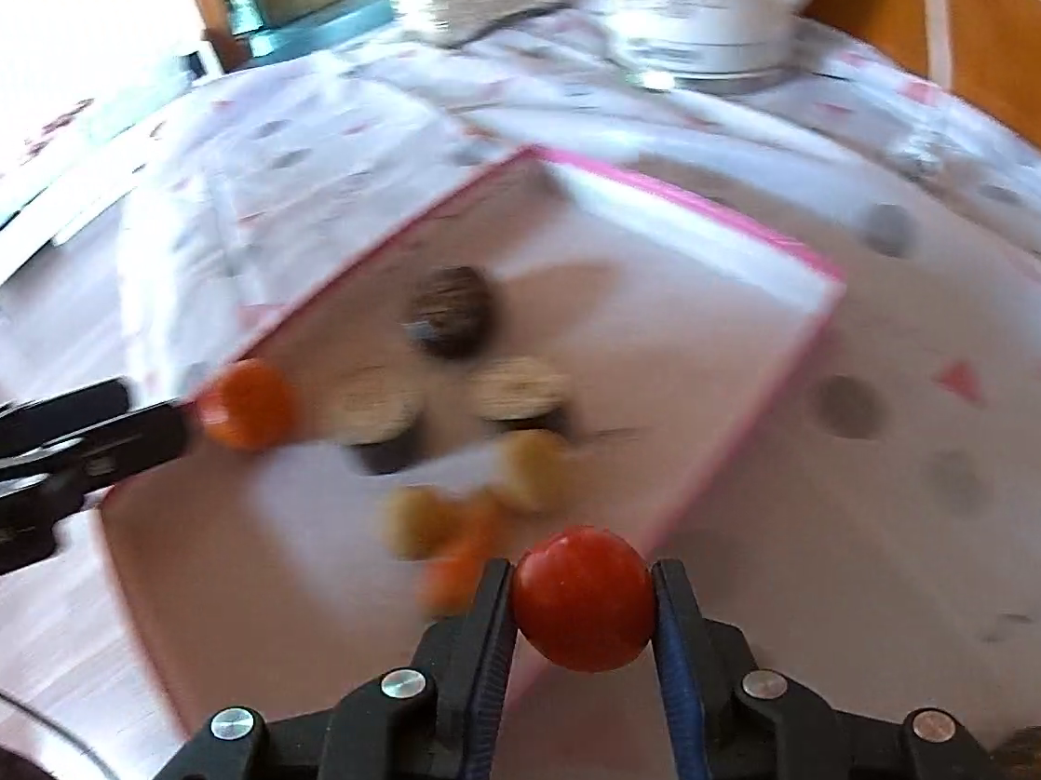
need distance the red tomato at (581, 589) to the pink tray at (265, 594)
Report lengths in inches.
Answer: 6.0 in.
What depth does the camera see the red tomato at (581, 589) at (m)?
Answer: 0.103 m.
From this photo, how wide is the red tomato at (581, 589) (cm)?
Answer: 2.7 cm.
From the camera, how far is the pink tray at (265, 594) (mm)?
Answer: 189 mm.
